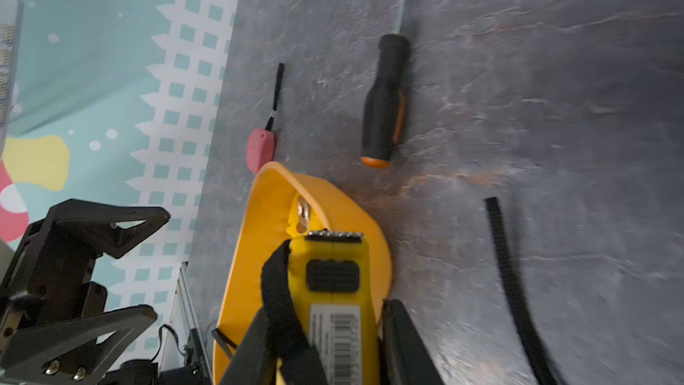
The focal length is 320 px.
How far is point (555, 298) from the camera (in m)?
0.160
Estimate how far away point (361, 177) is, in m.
0.292
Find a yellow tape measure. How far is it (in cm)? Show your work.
Position in the image: (333, 281)
Edge pixels: (308, 340), (376, 333)
Apparent size = sqrt((376 - 308)^2 + (340 - 333)^2) = 68 px
Physical size ≈ 1.7 cm
Distance from the camera = focal length * physical size / apparent size = 320 * 1.7 / 68 = 8.0 cm
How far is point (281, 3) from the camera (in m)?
0.504
